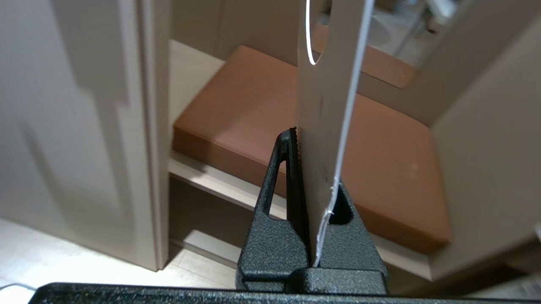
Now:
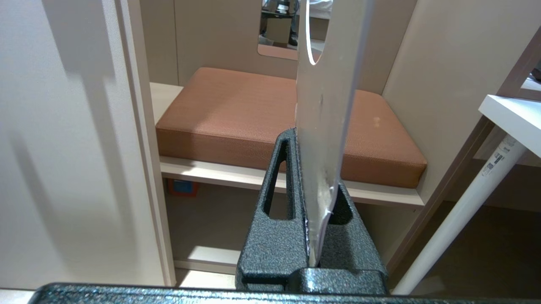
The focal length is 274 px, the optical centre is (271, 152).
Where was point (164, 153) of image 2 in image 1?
[179, 149]
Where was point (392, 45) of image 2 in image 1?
[463, 79]
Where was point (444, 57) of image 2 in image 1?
[521, 133]
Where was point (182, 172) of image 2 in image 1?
[192, 178]
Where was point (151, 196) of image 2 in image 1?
[154, 204]
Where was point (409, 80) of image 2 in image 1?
[467, 131]
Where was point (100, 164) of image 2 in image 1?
[106, 168]
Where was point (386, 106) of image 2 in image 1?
[430, 147]
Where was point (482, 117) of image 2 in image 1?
[538, 235]
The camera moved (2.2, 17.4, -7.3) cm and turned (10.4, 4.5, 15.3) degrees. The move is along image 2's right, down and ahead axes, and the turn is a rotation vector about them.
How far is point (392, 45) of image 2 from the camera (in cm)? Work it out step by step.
Match in image 1: (463, 79)
Lens distortion: small
With the camera's turn undone = (463, 79) rotated by (-10.4, -4.5, -15.3) degrees = (408, 91)
Disparity in y = 91 - 45 = 46 px
Pixels from centre = 91 - 152 = -61 px
Depth = (focal length * move down - pixels from centre * move ahead) / disparity = (274 * 17.4 - (-61) * (-7.3)) / 46 = (4767.6 - 445.3) / 46 = 4322.3 / 46 = 94.0 cm
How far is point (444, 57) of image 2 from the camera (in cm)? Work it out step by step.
Match in image 1: (521, 133)
Lens distortion: small
With the camera's turn undone = (521, 133) rotated by (-10.4, -4.5, -15.3) degrees = (475, 124)
Disparity in y = 124 - 57 = 67 px
Pixels from centre = 124 - 152 = -28 px
Depth = (focal length * move down - pixels from centre * move ahead) / disparity = (274 * 17.4 - (-28) * (-7.3)) / 67 = (4767.6 - 204.4) / 67 = 4563.2 / 67 = 68.1 cm
